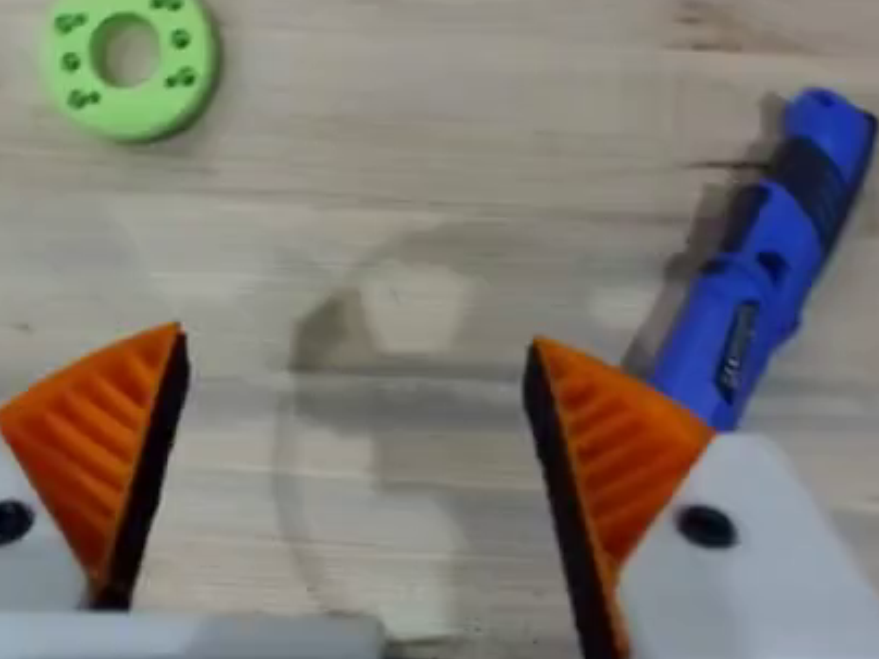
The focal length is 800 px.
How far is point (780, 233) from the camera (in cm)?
37.7
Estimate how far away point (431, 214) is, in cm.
42.1
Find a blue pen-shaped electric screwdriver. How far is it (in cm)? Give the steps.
Pixel: (762, 266)
Opposite edges: (723, 231), (814, 282)
Apparent size = √((814 - 723)² + (282 - 231)²) = 104 px
Physical size ≈ 4.7 cm
Depth = focal length × physical size / apparent size = 800 × 4.7 / 104 = 36.2 cm
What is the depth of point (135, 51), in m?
0.419
